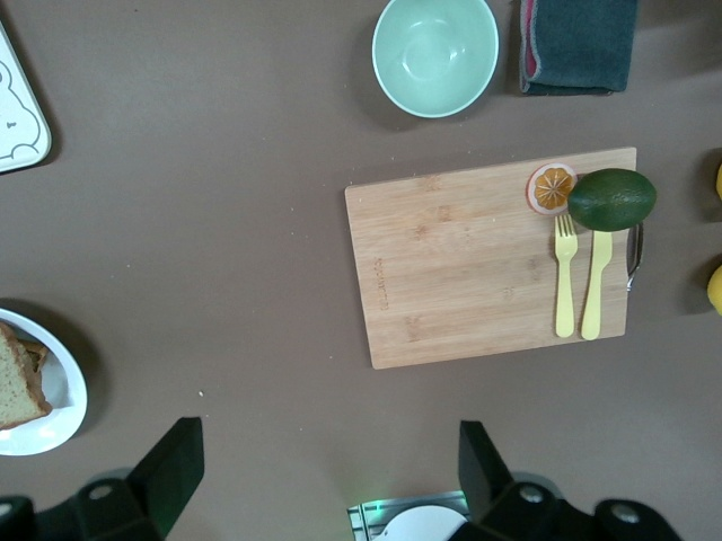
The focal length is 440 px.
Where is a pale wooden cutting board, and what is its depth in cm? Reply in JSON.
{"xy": [455, 253], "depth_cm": 51.8}
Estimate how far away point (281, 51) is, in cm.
45.8
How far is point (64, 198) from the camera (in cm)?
50.7
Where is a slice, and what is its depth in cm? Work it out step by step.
Position in the image: (553, 180)
Opposite edges: (540, 213), (558, 163)
Apparent size = sqrt((558 - 540)^2 + (213 - 163)^2) = 53 px
Physical size: about 5.7 cm
Depth = focal length * physical size / apparent size = 440 * 5.7 / 53 = 47.3 cm
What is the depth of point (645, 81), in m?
0.470
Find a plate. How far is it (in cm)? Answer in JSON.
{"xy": [46, 433], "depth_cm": 57.7}
